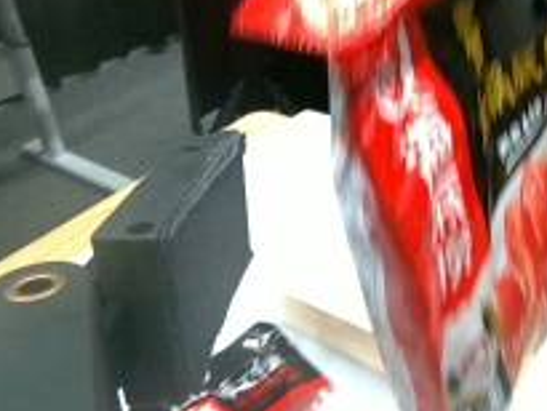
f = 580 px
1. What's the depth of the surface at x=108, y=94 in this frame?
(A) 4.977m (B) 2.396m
B
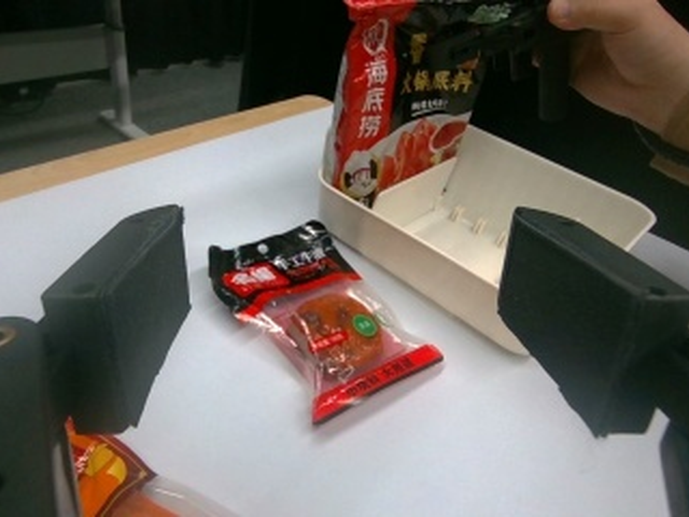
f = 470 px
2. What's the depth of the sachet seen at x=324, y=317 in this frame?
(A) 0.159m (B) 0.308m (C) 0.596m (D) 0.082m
B
